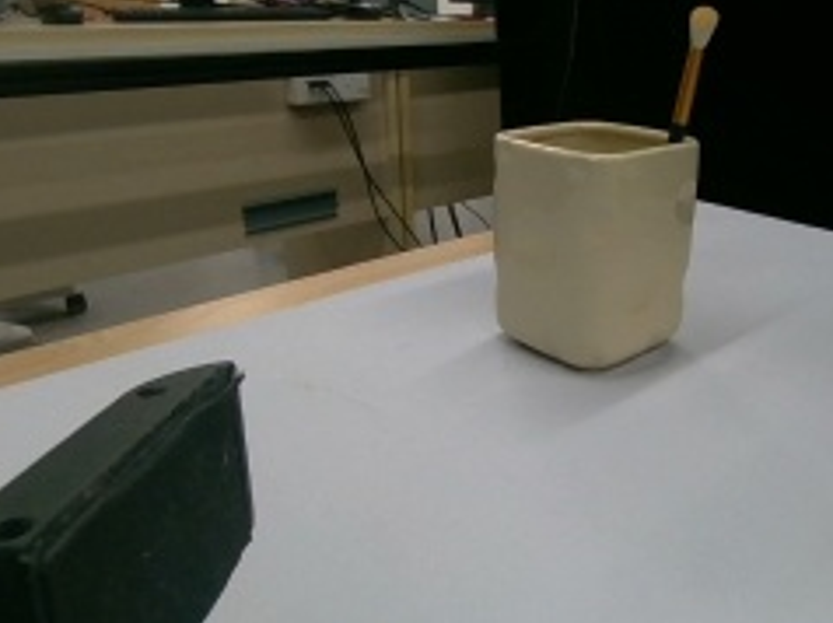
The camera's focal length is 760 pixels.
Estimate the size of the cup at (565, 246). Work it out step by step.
Actual size ≈ 9.8 cm
Opposite edges: (495, 246), (691, 246)
Size in pixels = 691 − 495 = 196 px
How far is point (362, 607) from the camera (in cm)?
23.3
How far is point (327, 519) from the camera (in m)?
0.272
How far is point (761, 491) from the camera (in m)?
0.288
